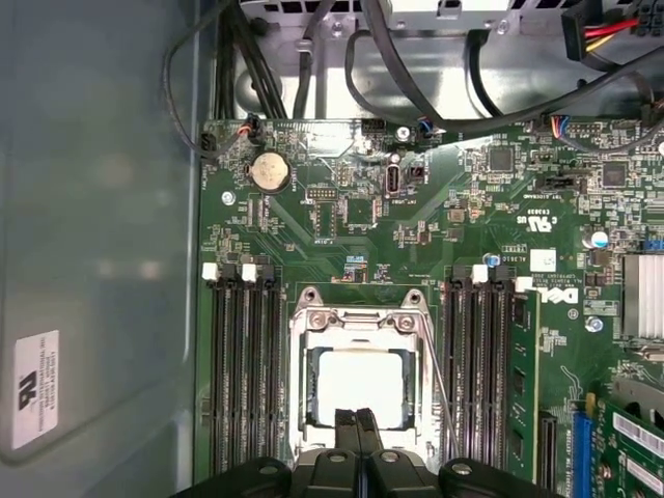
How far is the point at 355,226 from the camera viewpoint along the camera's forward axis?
221mm

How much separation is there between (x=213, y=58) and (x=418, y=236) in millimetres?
161

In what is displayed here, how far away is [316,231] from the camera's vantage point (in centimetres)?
22.2

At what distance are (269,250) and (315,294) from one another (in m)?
0.035

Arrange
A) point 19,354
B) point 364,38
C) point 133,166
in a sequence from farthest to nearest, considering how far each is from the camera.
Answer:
1. point 364,38
2. point 133,166
3. point 19,354

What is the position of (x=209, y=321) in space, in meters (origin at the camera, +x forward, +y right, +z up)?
(0.224, -0.067, -0.037)

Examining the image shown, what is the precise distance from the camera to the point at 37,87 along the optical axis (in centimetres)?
11.6

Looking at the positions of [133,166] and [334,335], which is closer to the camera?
[133,166]

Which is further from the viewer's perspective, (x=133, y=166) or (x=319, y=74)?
(x=319, y=74)

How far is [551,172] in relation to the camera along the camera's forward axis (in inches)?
8.44

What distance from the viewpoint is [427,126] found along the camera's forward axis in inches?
7.85

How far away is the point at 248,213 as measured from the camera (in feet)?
0.738

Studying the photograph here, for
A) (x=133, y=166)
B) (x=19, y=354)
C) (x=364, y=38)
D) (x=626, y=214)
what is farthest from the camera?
(x=364, y=38)

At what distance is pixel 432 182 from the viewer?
0.218m

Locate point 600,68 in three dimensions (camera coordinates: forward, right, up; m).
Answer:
(0.200, 0.132, 0.091)

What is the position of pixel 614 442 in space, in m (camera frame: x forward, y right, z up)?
(0.181, 0.126, -0.084)

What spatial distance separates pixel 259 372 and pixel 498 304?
0.428ft

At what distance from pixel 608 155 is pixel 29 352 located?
0.858 ft

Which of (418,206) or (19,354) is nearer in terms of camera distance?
(19,354)

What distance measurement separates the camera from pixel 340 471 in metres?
0.101

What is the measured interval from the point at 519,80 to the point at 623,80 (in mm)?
55

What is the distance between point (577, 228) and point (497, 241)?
0.042 meters

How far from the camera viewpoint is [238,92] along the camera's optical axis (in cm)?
24.3
